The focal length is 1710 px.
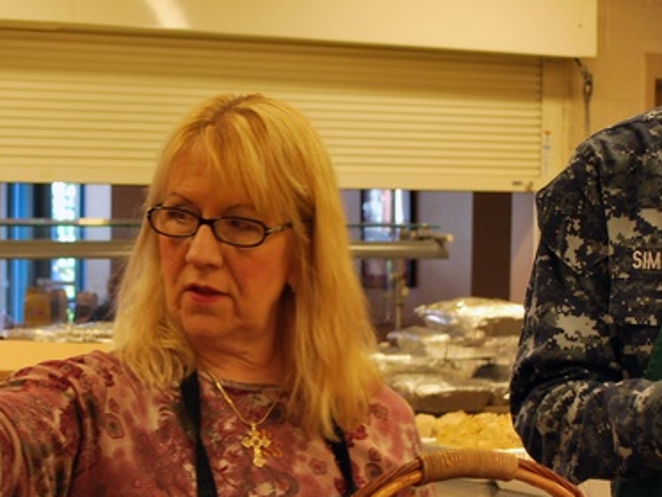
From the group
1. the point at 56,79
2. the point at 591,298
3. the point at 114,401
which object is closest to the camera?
the point at 114,401

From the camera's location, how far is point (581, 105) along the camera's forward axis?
25.3 feet

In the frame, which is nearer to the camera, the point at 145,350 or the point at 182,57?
the point at 145,350

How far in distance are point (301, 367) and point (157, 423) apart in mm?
188

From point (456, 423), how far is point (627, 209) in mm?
2896

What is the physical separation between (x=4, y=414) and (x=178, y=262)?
288 millimetres

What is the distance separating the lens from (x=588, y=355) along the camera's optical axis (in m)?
2.19

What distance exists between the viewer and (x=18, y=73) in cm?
654

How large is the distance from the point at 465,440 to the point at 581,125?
322 centimetres

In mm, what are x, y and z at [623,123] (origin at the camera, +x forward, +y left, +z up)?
(2328, -387, 165)

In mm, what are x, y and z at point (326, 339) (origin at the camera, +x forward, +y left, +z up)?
(1938, 5, -103)

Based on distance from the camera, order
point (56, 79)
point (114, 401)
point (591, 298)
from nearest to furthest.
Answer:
1. point (114, 401)
2. point (591, 298)
3. point (56, 79)

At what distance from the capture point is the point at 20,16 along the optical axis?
247 inches

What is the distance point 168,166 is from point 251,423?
1.00ft

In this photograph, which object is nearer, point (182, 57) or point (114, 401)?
point (114, 401)

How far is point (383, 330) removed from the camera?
9.20 meters

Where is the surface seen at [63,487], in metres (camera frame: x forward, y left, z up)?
(1.78, 0.28, -0.25)

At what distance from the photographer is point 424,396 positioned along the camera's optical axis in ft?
18.1

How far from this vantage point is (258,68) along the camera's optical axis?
7007mm

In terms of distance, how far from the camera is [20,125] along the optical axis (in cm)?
657

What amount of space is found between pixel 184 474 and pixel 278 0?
5.15 m

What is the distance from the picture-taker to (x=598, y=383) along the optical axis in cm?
212

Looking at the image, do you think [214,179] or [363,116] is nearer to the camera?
[214,179]
